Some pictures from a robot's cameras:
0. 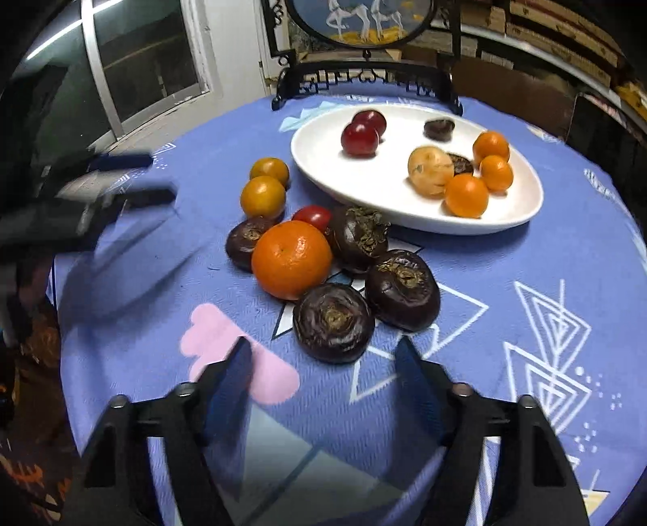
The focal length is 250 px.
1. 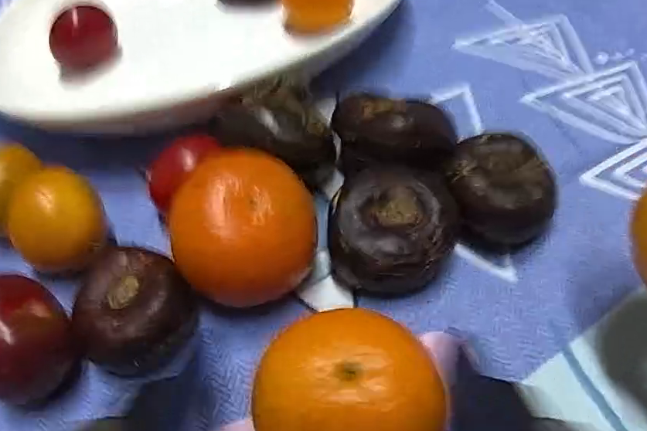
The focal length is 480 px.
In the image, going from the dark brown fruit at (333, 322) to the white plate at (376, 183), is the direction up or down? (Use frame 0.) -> up
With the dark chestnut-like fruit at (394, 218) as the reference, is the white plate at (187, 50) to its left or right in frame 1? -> left
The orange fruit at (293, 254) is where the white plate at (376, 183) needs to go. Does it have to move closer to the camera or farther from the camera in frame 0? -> closer
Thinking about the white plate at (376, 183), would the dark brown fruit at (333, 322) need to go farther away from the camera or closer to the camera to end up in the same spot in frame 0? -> farther
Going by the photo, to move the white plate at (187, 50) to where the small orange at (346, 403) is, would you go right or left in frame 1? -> right
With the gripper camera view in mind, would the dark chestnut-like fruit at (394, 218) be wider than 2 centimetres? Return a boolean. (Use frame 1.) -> true
